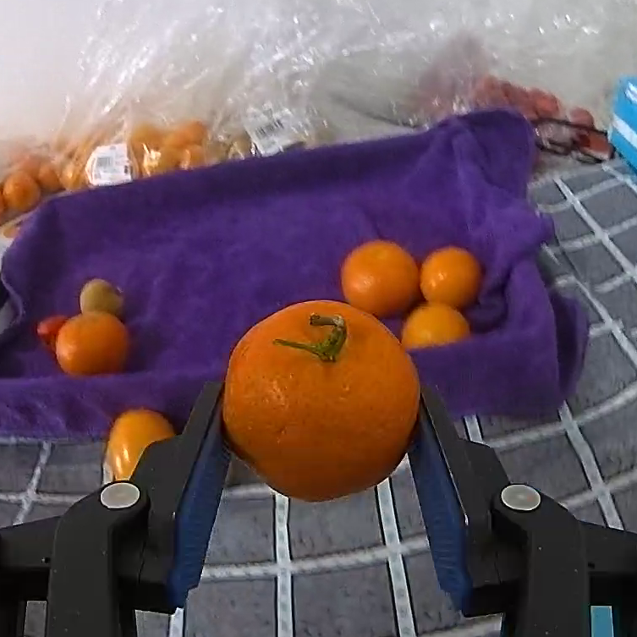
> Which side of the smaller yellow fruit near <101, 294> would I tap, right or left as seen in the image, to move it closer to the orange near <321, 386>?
left
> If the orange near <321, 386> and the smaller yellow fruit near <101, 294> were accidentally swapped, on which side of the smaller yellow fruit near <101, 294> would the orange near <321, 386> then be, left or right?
left
